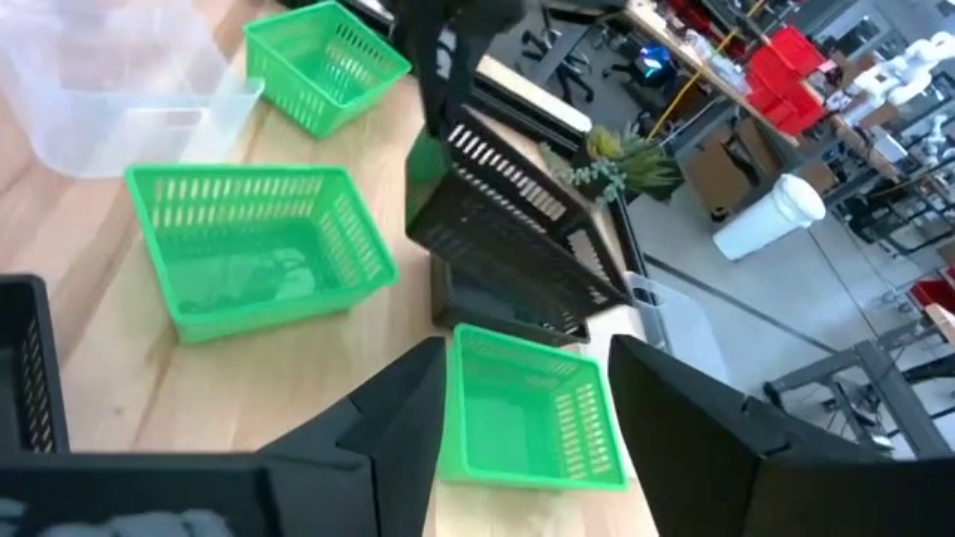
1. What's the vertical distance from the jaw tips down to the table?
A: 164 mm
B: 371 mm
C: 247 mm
C: 247 mm
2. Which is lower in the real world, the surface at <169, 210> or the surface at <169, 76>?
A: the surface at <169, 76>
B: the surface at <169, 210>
A: the surface at <169, 76>
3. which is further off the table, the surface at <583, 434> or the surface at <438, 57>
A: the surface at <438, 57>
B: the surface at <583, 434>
A: the surface at <438, 57>
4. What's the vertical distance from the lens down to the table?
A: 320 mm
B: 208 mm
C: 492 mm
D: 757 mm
A: 320 mm
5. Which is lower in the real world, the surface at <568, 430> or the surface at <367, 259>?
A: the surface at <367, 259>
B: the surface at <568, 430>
B: the surface at <568, 430>
